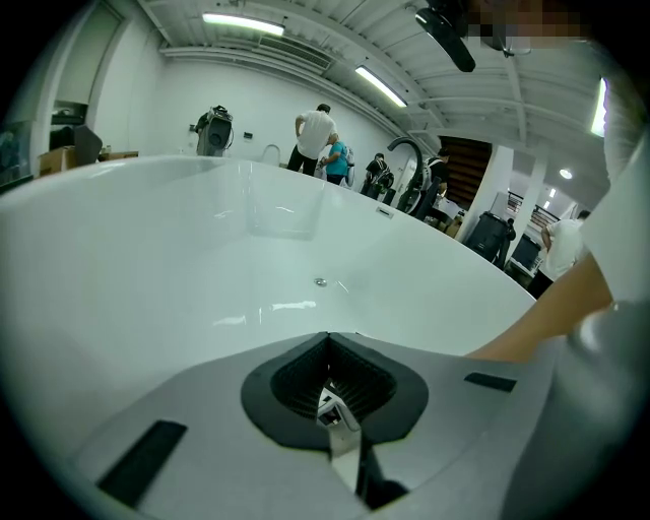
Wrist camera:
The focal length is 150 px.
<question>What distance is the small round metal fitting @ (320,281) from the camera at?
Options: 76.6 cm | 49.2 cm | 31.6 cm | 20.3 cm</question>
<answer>76.6 cm</answer>
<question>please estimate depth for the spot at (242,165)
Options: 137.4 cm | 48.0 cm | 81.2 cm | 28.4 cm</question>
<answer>81.2 cm</answer>
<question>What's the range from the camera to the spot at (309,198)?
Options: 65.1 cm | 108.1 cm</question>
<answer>108.1 cm</answer>
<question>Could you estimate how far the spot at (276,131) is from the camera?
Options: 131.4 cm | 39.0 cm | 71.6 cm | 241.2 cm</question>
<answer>241.2 cm</answer>
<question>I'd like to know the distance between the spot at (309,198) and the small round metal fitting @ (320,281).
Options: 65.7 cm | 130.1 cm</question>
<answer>65.7 cm</answer>
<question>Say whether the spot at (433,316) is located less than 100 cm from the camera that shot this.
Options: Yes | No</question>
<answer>Yes</answer>
